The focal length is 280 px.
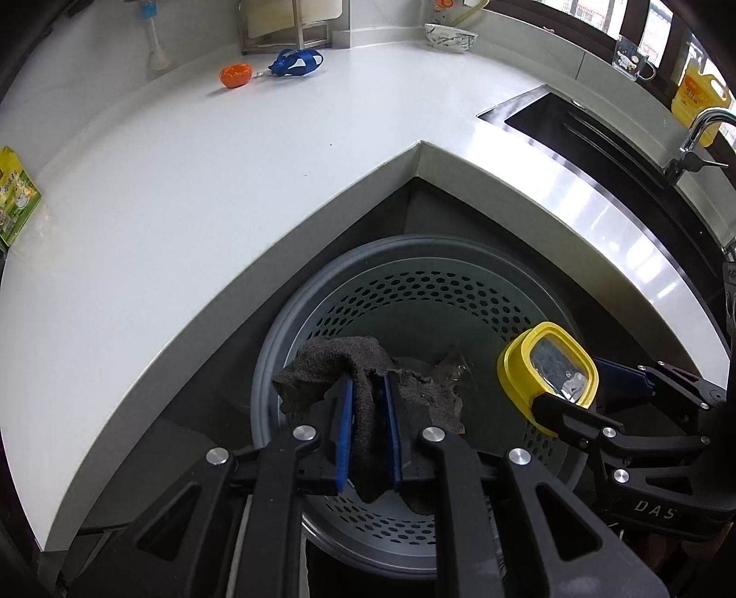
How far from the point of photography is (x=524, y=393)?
13.2 centimetres

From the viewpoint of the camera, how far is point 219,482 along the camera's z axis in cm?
5.3

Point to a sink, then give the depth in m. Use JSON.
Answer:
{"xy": [574, 123], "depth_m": 0.363}

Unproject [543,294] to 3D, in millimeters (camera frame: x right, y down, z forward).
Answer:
(149, -12, 207)

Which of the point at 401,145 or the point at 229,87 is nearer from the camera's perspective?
the point at 401,145

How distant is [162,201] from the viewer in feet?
0.51

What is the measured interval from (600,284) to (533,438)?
6.19 inches

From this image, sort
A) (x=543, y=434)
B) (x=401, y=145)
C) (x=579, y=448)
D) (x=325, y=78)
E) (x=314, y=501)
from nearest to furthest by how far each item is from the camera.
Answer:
(x=579, y=448)
(x=314, y=501)
(x=401, y=145)
(x=543, y=434)
(x=325, y=78)

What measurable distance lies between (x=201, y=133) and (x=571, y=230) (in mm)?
332

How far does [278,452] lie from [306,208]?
12.6cm

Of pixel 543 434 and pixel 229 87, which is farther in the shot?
pixel 229 87

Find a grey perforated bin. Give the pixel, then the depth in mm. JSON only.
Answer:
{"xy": [414, 285], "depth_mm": 267}

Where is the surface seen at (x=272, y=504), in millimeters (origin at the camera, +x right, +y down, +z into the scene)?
(-21, 43, 49)

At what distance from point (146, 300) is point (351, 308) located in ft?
0.58

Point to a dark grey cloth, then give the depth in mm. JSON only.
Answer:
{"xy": [335, 363], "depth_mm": 136}

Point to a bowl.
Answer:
[451,36]

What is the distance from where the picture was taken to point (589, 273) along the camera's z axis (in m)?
0.16

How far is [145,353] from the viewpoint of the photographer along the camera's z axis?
0.11 meters

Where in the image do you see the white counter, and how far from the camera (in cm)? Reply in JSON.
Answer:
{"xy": [229, 183], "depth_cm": 16.0}

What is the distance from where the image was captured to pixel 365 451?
10.0 centimetres

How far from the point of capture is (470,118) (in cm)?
21.5

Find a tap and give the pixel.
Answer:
(704, 123)

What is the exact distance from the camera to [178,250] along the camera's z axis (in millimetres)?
135
